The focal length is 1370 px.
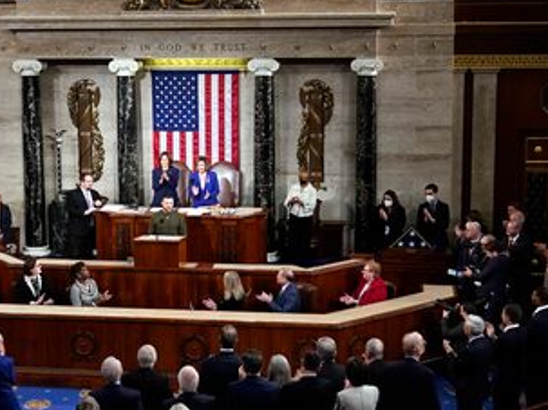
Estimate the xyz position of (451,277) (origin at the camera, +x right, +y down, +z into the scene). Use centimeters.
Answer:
(199, 82, 1564)

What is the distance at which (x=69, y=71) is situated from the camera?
18.7 metres

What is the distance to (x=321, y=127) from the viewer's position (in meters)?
18.4

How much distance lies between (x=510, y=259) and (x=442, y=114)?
322 centimetres

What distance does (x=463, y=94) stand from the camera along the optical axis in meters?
18.0

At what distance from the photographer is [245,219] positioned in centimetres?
1619

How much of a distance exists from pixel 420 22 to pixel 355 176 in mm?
2134

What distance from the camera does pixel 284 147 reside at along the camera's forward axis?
18.5m

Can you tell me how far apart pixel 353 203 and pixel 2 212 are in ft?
15.3

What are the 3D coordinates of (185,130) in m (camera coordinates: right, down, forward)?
(-1.20, -1.00, 18.59)

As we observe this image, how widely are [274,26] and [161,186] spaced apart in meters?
2.51

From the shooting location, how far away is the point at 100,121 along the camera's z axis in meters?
18.6

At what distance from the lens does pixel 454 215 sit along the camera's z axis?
60.1 feet

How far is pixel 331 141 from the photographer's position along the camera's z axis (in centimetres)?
1840

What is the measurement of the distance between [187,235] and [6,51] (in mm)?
4277

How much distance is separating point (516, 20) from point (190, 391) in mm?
10254

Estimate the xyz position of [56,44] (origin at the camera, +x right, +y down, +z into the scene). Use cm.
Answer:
(-291, -216, 1831)

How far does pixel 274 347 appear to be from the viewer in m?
13.2
